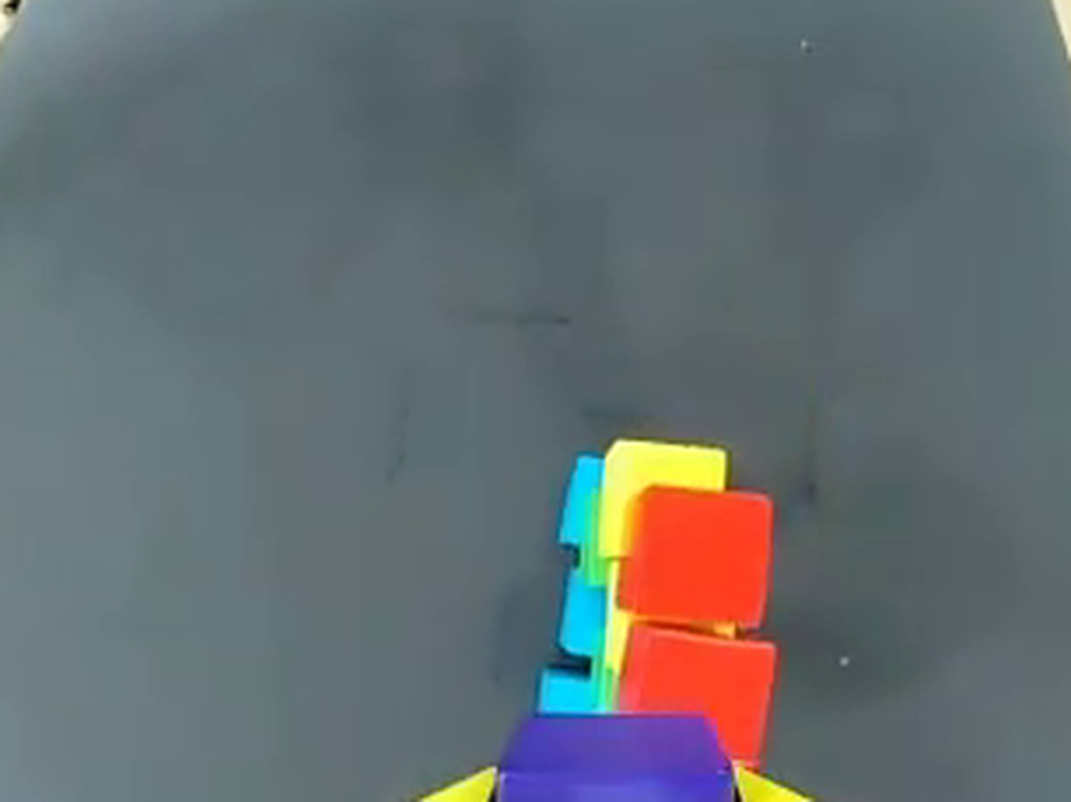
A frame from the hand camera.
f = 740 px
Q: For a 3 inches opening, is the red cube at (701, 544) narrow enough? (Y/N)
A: Y.
